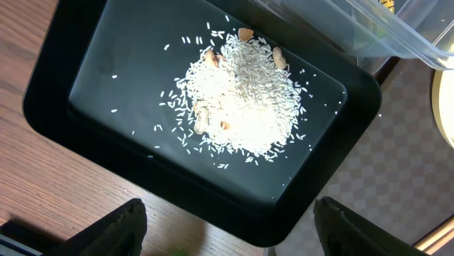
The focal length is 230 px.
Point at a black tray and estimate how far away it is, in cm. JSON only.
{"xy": [251, 198], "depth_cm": 25.5}
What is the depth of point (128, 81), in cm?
23.0
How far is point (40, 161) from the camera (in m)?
0.253
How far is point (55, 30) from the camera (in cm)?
18.9
